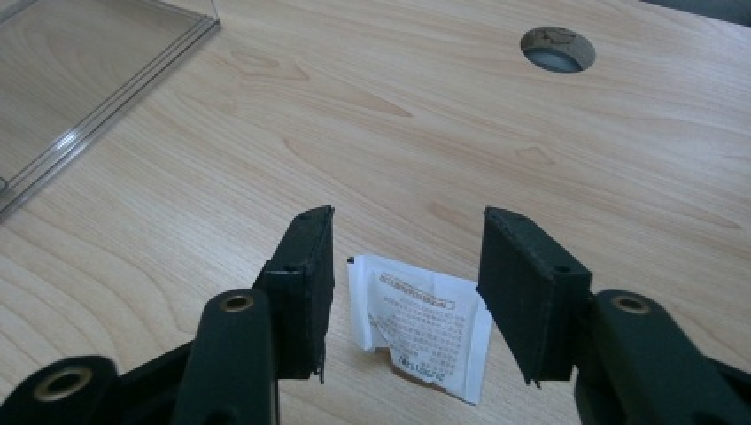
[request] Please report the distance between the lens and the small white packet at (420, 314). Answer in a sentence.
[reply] The small white packet at (420, 314) sits about 163mm away.
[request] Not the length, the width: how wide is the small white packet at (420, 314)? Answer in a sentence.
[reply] My estimate is 60mm.
